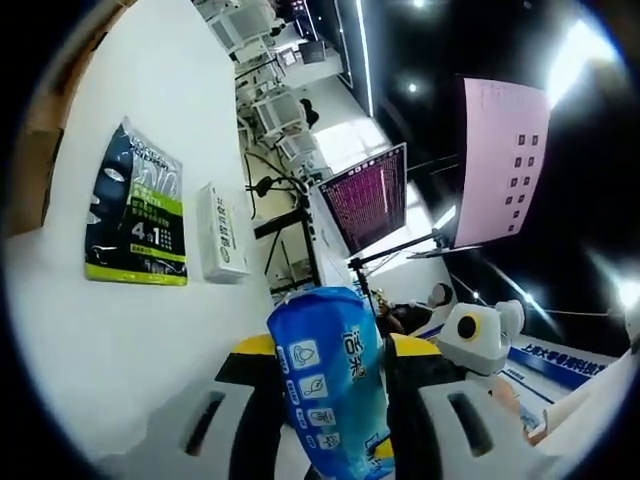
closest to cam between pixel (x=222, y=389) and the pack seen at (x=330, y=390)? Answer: Pixel (x=222, y=389).
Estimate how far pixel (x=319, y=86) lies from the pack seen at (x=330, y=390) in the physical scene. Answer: Approx. 6469 mm.
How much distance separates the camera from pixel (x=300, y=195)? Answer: Approx. 406 mm.
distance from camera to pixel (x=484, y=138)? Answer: Approx. 385 mm.
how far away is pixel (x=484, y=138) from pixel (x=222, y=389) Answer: Approx. 628 mm.
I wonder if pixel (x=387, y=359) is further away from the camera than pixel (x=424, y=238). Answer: No.
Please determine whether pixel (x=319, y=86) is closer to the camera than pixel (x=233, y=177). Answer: No.
